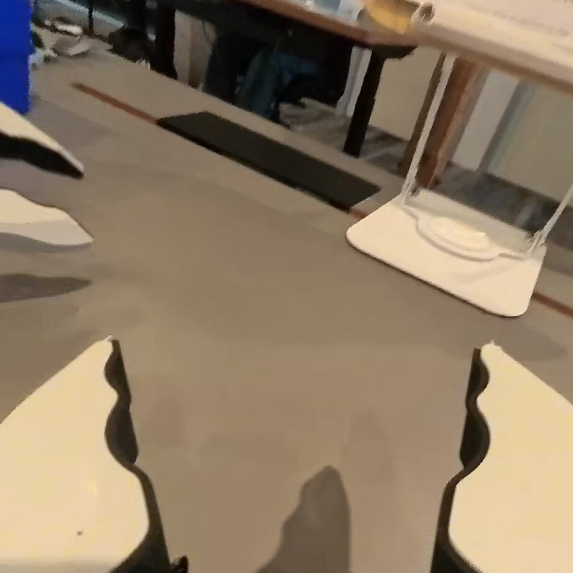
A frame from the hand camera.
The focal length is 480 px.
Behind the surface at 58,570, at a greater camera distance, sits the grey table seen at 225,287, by 0.275 metres.
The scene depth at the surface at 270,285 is 0.350 metres.
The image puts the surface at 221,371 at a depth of 0.261 metres.
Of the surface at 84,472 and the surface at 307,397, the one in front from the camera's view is the surface at 84,472.
